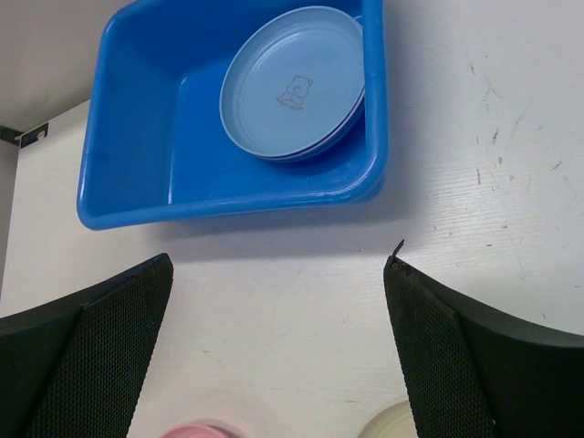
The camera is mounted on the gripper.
Given the spot at <543, 269> and the spot at <347, 380>, the farther one from the lens is the spot at <347, 380>.
From the viewpoint of this photo, the spot at <88, 205> is 18 inches away.
Given the spot at <512, 32> and the spot at <23, 184>, the farther one from the lens is the spot at <23, 184>.
Straight-line distance, the spot at <23, 184> to the spot at <488, 152>: 36 inches.
From the spot at <512, 32> to the spot at <543, 269> it is 10 inches.
Straight-line distance, the spot at <347, 380> to the spot at <88, 205>: 15 inches.
